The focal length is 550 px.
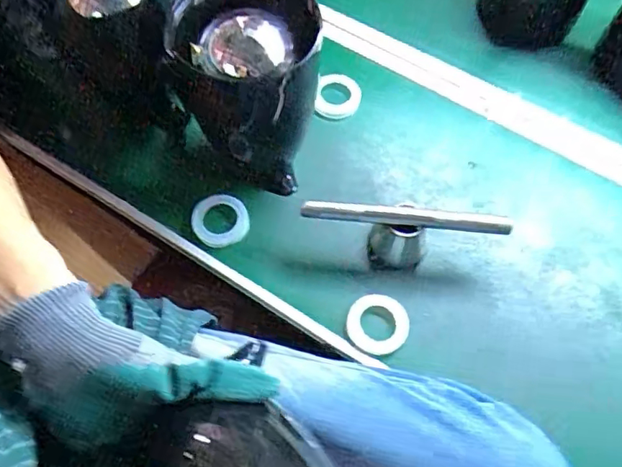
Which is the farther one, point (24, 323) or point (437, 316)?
point (437, 316)

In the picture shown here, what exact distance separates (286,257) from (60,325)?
27.5cm

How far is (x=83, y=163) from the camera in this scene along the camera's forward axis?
2.087 feet

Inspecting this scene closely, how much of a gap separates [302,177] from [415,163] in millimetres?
130

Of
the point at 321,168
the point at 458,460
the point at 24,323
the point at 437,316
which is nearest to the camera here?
the point at 24,323

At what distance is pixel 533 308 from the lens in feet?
1.810

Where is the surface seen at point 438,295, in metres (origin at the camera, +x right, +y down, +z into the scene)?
(0.130, 0.064, 0.559)

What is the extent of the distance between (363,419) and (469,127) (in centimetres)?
39.0

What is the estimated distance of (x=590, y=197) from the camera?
2.031ft

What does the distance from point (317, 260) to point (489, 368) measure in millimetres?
200

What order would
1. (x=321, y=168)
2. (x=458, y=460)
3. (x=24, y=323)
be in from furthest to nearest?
(x=321, y=168)
(x=458, y=460)
(x=24, y=323)

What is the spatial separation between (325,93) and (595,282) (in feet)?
1.208

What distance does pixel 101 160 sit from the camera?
2.065 ft

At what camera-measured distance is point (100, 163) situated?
0.633m

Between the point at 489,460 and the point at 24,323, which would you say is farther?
the point at 489,460

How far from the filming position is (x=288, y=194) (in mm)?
610

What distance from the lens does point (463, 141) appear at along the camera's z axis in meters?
0.641

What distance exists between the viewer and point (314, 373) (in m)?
0.445

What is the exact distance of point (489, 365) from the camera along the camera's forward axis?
0.526 m

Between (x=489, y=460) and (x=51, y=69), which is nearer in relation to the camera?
(x=489, y=460)

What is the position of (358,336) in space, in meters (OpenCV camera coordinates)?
(0.046, 0.101, 0.535)

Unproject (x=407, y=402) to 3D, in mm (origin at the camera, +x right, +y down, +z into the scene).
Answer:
(74, 129, 418)

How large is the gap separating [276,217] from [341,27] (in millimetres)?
277
